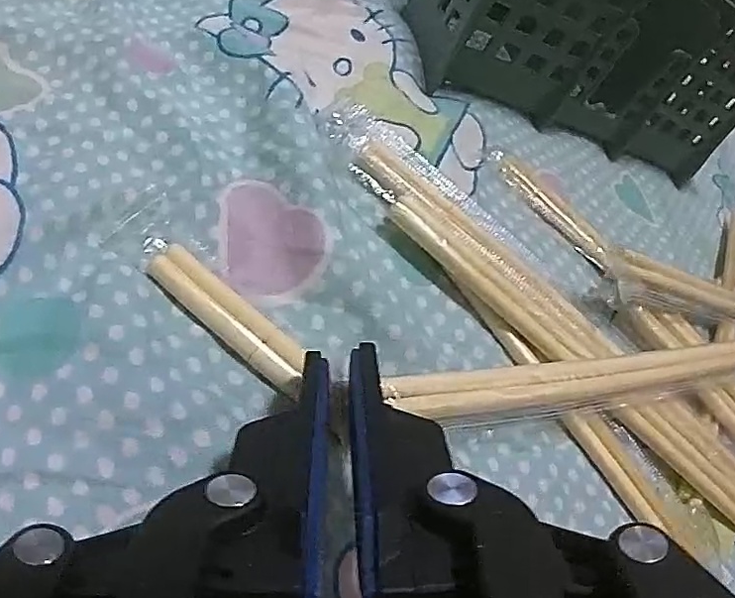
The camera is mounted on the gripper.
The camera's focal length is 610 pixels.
Which lies at a shorter distance from the camera: the point at [4, 324] or the point at [405, 391]?
=> The point at [4, 324].
How far is the point at [644, 245] beyond the point at [155, 585] as seen from the camera, in m?
=> That's about 0.181 meters.
Please report the distance between the lens and the point at [2, 66]. Use m.
=> About 0.141 meters from the camera.
The point at [674, 335] and the point at [561, 362]: which of them is farther from the lens?
=> The point at [674, 335] is further.
How far do you reckon the point at [405, 391] is from the point at [155, 585], in m?
=> I get 0.081 meters.
Straight-line distance, the point at [4, 324] to the point at [644, 245], in m?
=> 0.238 meters
